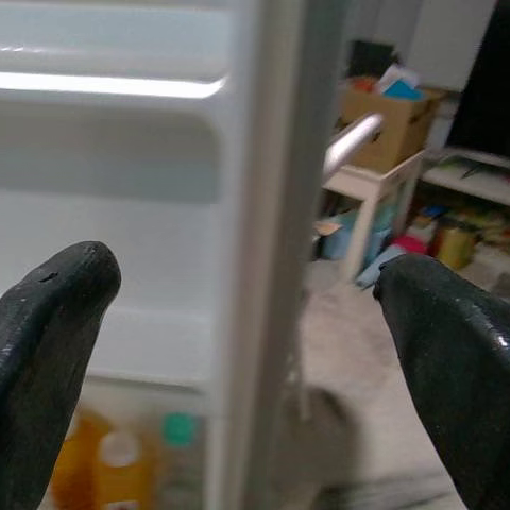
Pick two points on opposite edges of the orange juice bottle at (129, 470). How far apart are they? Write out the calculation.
True size ≈ 5.9 cm
Opposite edges: (95, 469), (154, 472)
Size in the image = √((154 - 95)² + (472 - 469)²) = 59 px
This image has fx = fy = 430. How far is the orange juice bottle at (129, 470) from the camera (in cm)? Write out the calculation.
Distance from the camera = focal length · true size / size in the image = 430 · 5.9 / 59 = 43.0 cm
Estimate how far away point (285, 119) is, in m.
0.25
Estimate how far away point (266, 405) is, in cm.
38.6
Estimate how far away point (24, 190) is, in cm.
30.1
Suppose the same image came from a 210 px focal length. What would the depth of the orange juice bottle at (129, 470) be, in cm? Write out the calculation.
Distance from the camera = focal length · true size / size in the image = 210 · 5.9 / 59 = 21.0 cm
